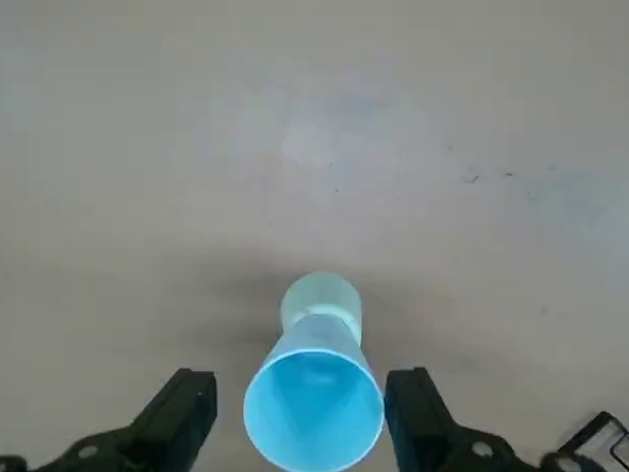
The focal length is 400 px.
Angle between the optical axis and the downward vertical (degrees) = 5
